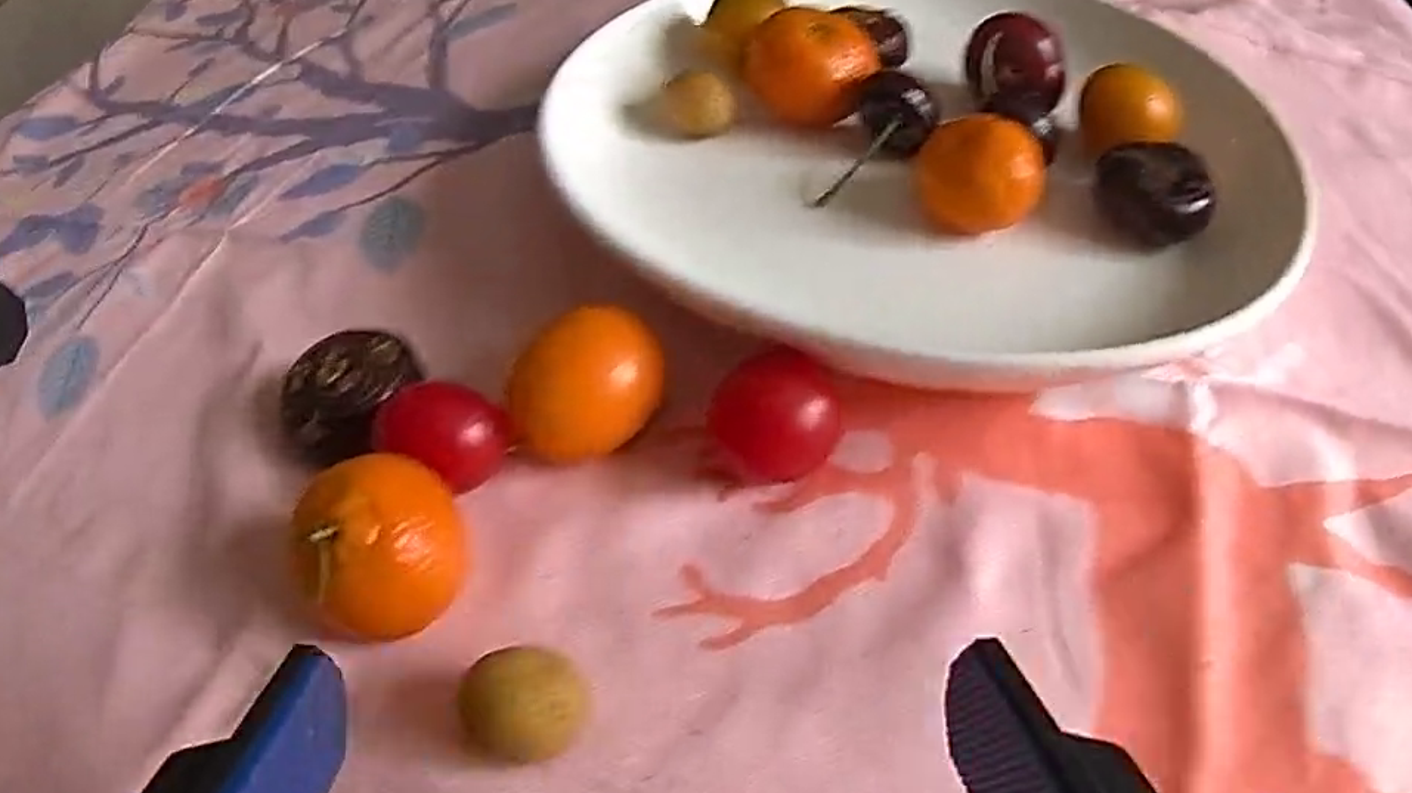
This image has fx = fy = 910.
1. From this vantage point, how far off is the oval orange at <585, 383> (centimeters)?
Approx. 21.0 cm
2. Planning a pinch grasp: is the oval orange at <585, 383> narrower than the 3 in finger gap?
Yes
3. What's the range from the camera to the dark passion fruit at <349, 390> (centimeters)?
Approx. 22.4 cm
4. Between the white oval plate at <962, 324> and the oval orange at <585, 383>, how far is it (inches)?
Approx. 4.1 in
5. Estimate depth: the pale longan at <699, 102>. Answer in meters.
Approx. 0.296 m
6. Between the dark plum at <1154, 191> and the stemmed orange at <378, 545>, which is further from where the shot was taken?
The dark plum
